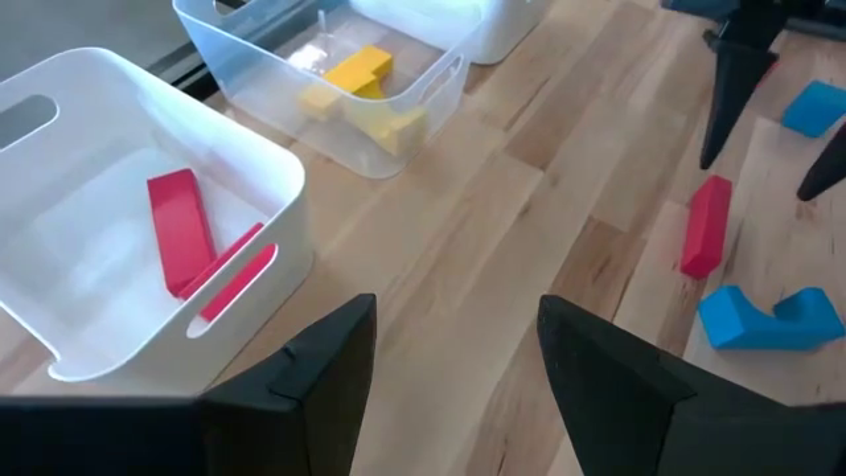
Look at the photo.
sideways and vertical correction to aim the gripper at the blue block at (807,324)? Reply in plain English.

The horizontal and vertical correction to target the blue block at (807,324) is 206 mm right and 71 mm down.

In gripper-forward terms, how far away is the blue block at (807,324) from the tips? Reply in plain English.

The forward distance from the fingertips along the gripper's pointing direction to the blue block at (807,324) is 115 mm.

